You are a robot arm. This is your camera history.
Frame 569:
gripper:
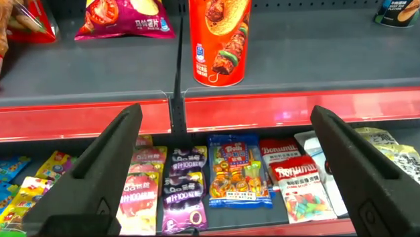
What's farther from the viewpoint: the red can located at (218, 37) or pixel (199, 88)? pixel (199, 88)
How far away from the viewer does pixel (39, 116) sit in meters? 0.249 m
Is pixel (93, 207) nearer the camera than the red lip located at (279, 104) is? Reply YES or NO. YES
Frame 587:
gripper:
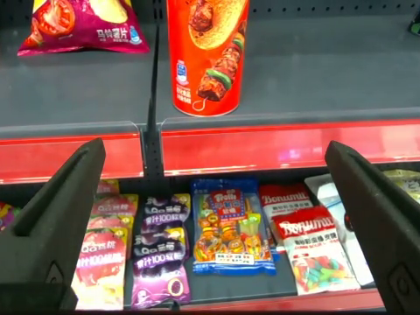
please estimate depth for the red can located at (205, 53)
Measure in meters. 0.221 m
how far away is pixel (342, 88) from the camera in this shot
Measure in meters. 0.305 m
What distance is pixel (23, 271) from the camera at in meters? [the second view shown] 0.064 m
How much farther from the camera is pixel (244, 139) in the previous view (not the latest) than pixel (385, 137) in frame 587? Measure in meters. 0.423 m
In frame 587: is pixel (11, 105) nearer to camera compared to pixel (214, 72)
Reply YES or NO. NO
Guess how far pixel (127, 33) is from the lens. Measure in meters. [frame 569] 0.381 m
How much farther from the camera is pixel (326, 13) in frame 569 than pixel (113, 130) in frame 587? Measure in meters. 0.225 m
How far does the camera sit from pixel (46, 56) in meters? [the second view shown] 0.367 m
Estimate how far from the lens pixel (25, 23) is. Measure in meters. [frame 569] 0.365 m
